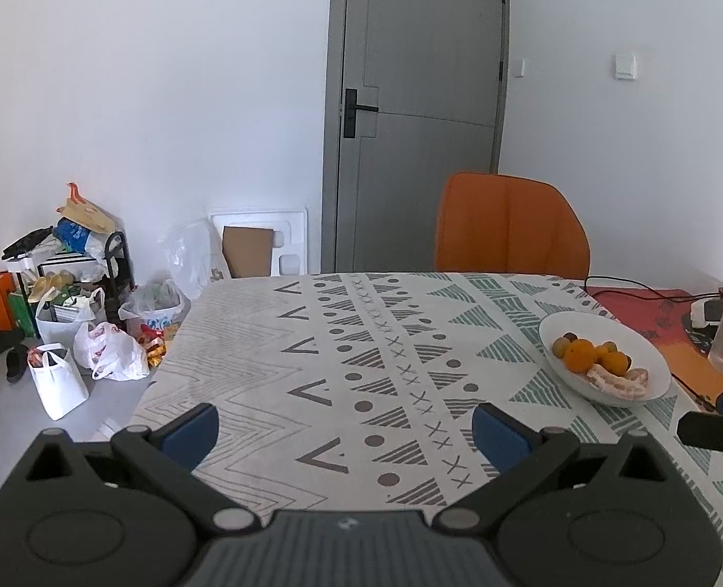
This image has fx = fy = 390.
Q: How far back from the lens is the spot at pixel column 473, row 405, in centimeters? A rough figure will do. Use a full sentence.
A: The spot at pixel column 473, row 405 lies at roughly 39 cm from the camera.
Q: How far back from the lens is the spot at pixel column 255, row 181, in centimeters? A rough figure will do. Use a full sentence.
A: The spot at pixel column 255, row 181 lies at roughly 172 cm from the camera.
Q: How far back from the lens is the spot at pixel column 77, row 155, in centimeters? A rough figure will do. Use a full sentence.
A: The spot at pixel column 77, row 155 lies at roughly 144 cm from the camera.
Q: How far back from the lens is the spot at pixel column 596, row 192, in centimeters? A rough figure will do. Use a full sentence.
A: The spot at pixel column 596, row 192 lies at roughly 119 cm from the camera.
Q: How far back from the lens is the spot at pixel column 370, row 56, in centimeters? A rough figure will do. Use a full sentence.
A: The spot at pixel column 370, row 56 lies at roughly 154 cm from the camera.
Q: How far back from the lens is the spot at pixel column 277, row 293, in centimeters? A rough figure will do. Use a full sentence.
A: The spot at pixel column 277, row 293 lies at roughly 60 cm from the camera.
